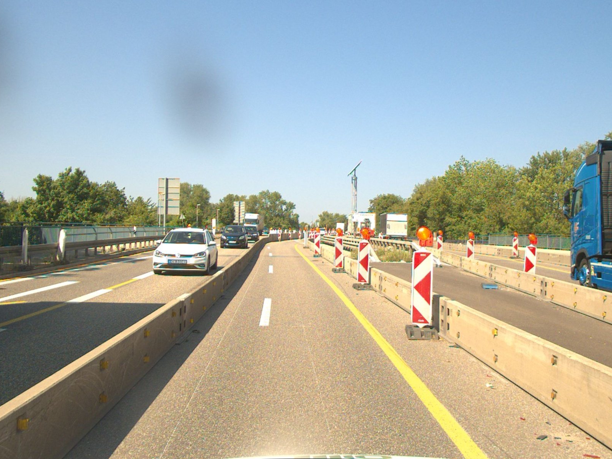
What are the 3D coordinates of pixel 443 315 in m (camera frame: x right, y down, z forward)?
(2.07, 1.23, 9.31)

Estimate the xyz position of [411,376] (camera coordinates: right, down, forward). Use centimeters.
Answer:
(111, 147, 648)

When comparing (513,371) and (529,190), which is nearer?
(513,371)

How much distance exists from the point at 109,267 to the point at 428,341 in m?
16.1

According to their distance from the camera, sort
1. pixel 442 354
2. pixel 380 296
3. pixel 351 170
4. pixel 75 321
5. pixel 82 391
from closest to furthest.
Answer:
pixel 82 391 < pixel 442 354 < pixel 75 321 < pixel 380 296 < pixel 351 170

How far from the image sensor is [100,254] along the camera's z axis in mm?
27784

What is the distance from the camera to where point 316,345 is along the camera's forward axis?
26.6 feet

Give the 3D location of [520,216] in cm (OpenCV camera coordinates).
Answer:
(2270, -132, 6528)

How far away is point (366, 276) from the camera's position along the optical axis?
1650cm

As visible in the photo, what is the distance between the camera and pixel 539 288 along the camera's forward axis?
1541 cm

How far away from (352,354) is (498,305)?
6315 mm

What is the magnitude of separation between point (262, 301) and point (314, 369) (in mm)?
6267

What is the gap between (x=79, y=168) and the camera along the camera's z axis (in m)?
57.6

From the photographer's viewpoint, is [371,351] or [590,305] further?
[590,305]

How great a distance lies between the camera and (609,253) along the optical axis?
1533 cm

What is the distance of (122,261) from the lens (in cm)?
2603

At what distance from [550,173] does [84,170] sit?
46601mm

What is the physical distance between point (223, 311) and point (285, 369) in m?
4.63

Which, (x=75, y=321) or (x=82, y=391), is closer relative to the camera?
(x=82, y=391)

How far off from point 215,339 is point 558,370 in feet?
15.3

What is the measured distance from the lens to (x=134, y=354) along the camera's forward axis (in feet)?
19.1

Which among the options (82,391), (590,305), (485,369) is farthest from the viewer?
(590,305)

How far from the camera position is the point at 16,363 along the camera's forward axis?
22.6ft
